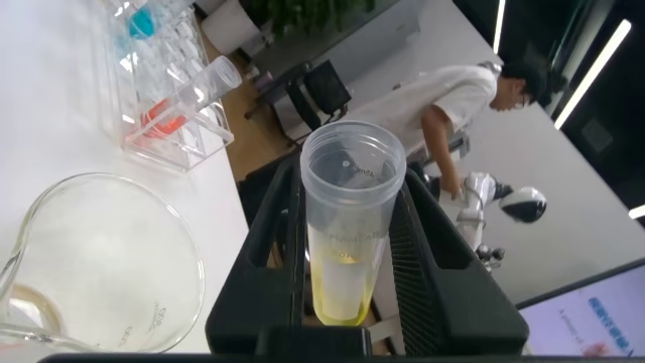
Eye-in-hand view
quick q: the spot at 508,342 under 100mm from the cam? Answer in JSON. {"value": true}
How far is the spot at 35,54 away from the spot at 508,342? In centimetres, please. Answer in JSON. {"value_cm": 38.4}
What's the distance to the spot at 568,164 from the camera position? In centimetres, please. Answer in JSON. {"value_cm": 283.6}
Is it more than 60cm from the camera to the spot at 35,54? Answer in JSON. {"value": false}
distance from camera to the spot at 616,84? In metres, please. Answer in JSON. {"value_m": 3.290}
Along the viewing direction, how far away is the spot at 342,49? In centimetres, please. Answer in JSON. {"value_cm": 322.6}
